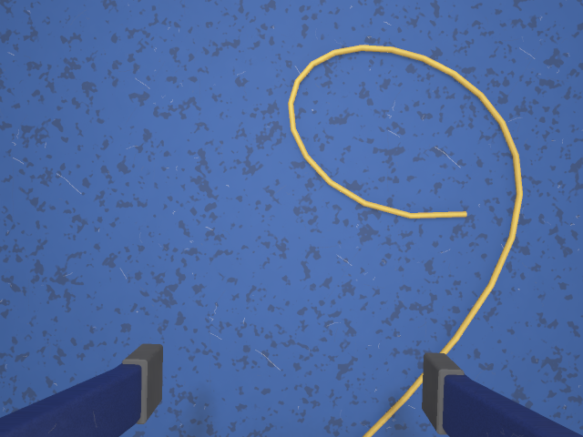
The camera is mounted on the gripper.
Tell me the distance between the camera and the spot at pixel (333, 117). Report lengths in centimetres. ~22.7 cm.
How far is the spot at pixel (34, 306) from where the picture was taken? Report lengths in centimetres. ~23.4 cm.
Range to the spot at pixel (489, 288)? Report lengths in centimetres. ~22.1 cm.
